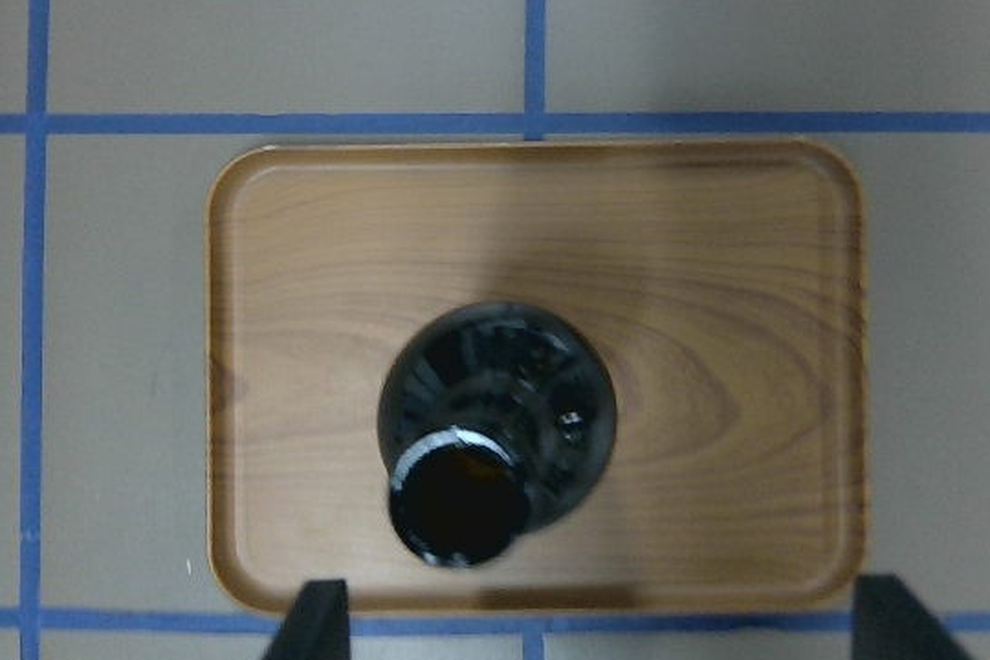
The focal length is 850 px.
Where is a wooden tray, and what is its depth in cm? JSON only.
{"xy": [701, 259], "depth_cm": 40.7}
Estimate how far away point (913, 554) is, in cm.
40.6
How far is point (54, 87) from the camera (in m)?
0.411
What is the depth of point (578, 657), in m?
0.406
